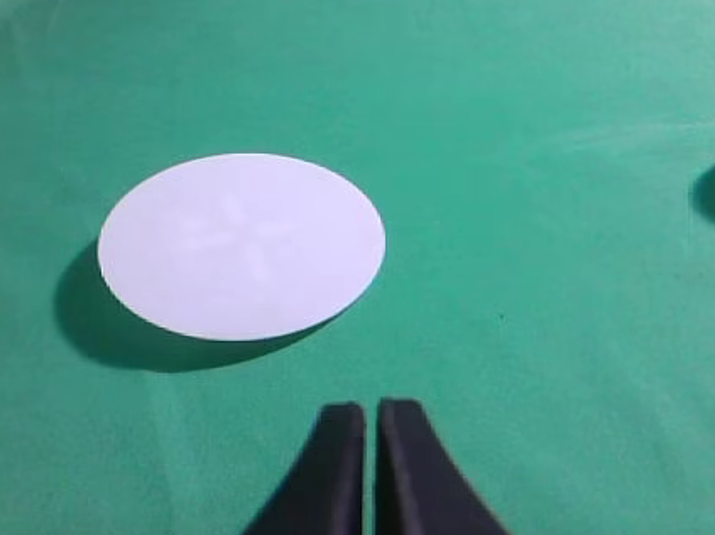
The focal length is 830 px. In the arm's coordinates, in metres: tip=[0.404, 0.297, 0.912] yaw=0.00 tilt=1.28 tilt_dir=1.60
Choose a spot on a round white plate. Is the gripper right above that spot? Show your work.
Round white plate: at (235, 248)
Going straight down, the gripper lands: below the image
Error right in the image ~ -0.067 m
Error up in the image ~ 0.197 m
Image right, in the arm's axes = (cos(yaw), sin(yaw)) = (cos(0.00), sin(0.00)) = (1.000, 0.000)
Image up, in the arm's axes = (-sin(yaw), cos(yaw)) = (0.000, 1.000)
Move = error right * image right + error up * image up = -0.067 * (1.000, 0.000) + 0.197 * (0.000, 1.000) = (-0.067, 0.197) m
Target = tip + move = (0.404, 0.297) + (-0.067, 0.197) = (0.337, 0.494) m
Distance to move = sqrt((-0.067)**2 + 0.197**2) = 0.208 m
Lined up (within 0.02 m)? 0.208 >= 0.02, so no
